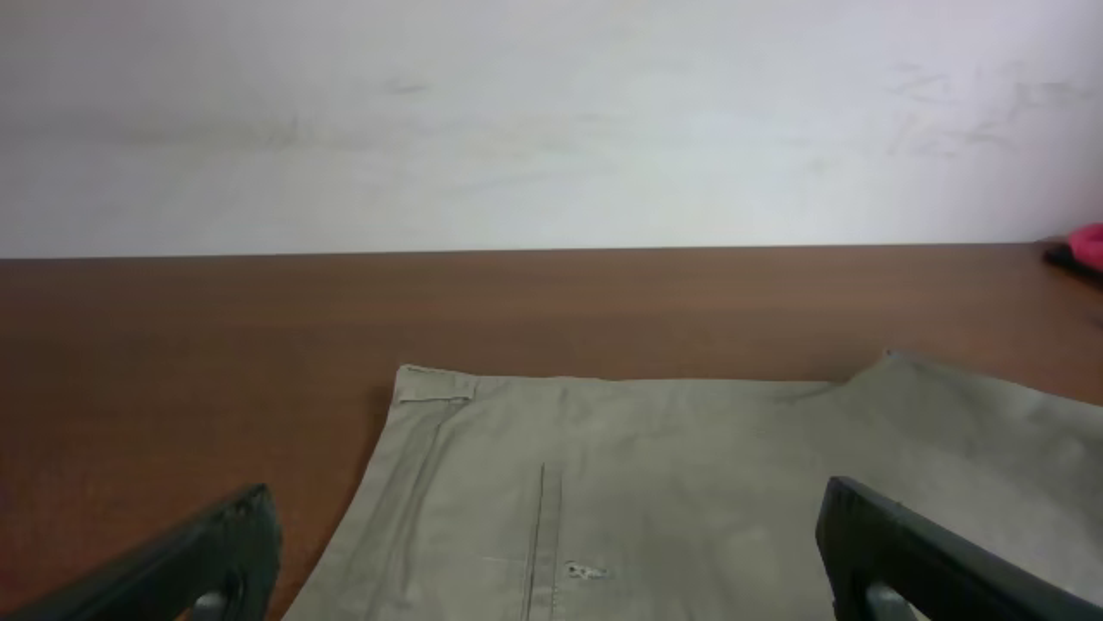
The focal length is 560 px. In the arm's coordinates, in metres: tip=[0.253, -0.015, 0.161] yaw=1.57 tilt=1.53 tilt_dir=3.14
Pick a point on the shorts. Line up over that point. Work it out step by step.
Shorts: at (691, 492)
Where the gripper would land: below the image
Gap right in the image: about 0.093 m
Gap up in the image: about 0.179 m
Image right, in the arm's axes = (cos(yaw), sin(yaw)) = (cos(1.57), sin(1.57)) = (0.001, 1.000)
Image up, in the arm's axes = (-sin(yaw), cos(yaw)) = (-1.000, 0.001)
Move = gap right * image right + gap up * image up = 0.093 * (0.001, 1.000) + 0.179 * (-1.000, 0.001) = (-0.179, 0.093) m
Goal = tip + move = (0.253, -0.015) + (-0.179, 0.093) = (0.074, 0.078) m
Length of the move = sqrt((-0.179)^2 + 0.093^2) = 0.202 m
Lined up before moving (within 0.02 m)? 0.202 >= 0.02, so no
